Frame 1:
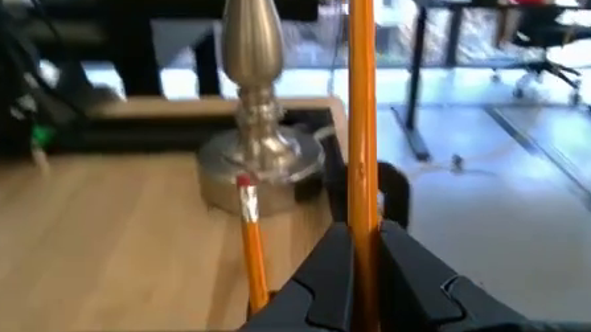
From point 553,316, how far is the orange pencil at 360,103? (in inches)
59.9 inches.

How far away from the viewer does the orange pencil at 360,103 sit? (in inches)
4.1 inches.

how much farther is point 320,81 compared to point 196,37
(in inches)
83.6 inches.

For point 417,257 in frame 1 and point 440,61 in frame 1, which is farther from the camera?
Point 440,61 in frame 1.

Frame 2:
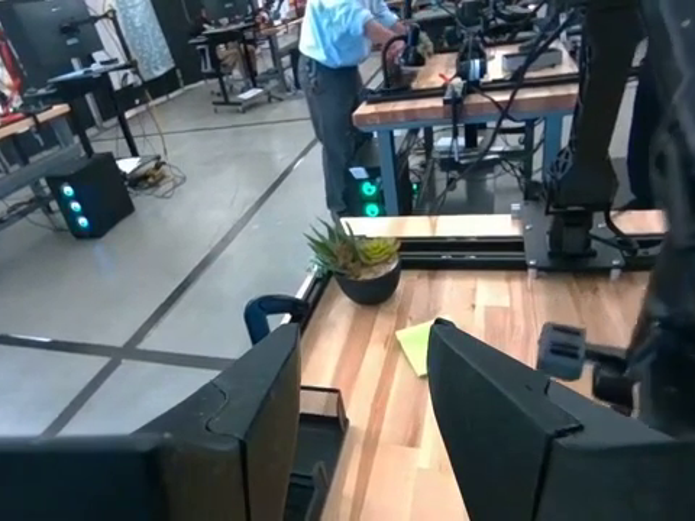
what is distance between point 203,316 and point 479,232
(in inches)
67.7 inches.

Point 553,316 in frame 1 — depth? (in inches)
51.3 inches.

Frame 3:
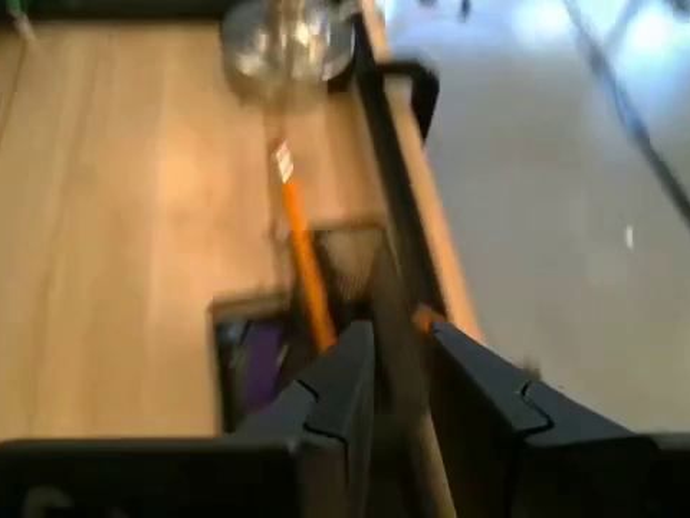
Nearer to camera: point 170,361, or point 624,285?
Point 170,361.

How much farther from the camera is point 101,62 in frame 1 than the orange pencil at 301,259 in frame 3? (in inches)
18.3 inches.

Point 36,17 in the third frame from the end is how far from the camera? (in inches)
31.7 inches.

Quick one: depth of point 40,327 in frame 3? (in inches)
12.1 inches.

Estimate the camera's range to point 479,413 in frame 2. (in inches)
3.1 inches.

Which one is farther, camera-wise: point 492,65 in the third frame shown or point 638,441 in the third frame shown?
Point 492,65 in the third frame shown.

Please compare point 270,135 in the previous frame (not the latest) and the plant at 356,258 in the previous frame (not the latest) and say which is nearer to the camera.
The plant at 356,258 in the previous frame (not the latest).

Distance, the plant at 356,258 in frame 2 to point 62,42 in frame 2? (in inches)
151.7 inches.

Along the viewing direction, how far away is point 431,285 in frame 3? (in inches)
13.0 inches.

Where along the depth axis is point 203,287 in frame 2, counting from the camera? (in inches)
96.4 inches.

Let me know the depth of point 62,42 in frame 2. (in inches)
134.4 inches.

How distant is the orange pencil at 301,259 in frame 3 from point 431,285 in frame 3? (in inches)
3.8 inches.

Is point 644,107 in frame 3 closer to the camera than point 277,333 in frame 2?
No.

